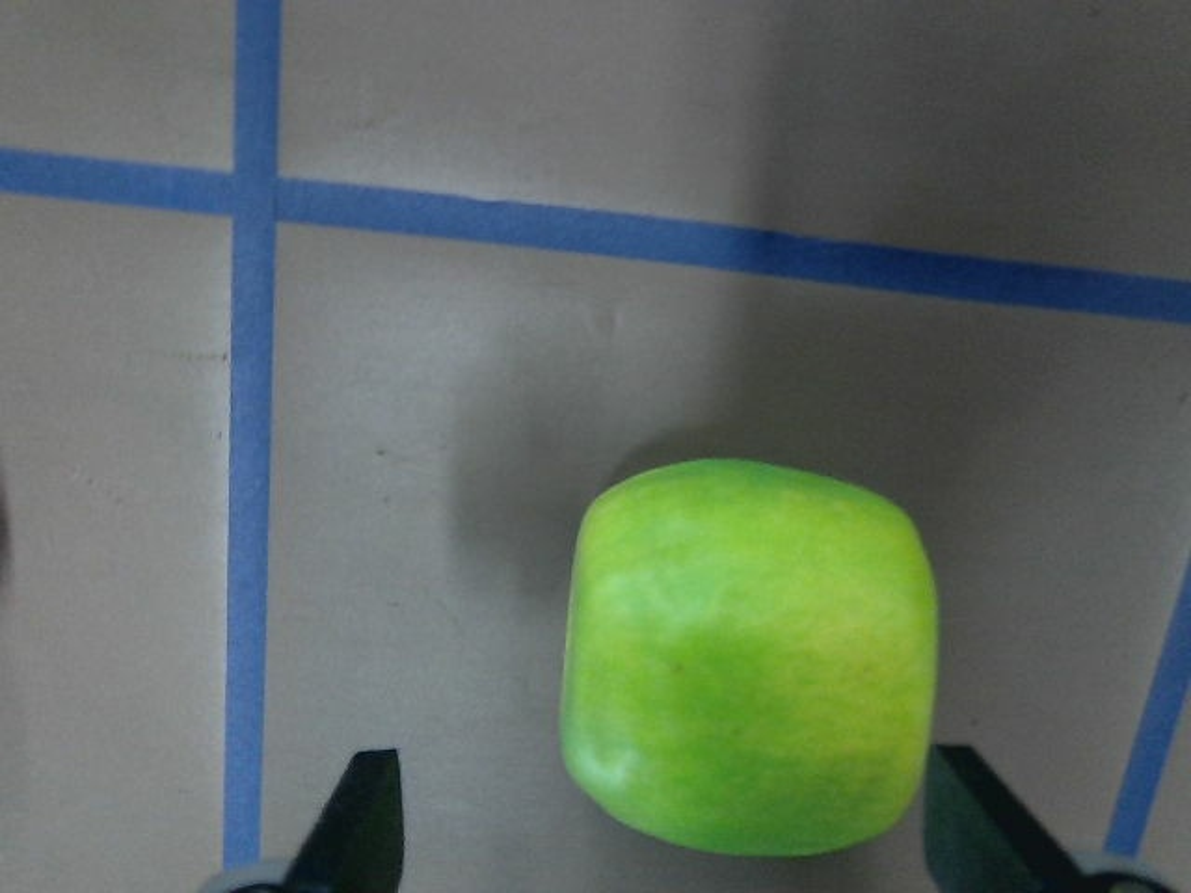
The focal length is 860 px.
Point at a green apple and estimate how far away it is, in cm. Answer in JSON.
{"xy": [750, 670], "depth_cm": 14.6}
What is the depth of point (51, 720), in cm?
22.9
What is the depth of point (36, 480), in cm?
21.2
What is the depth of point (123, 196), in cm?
19.5
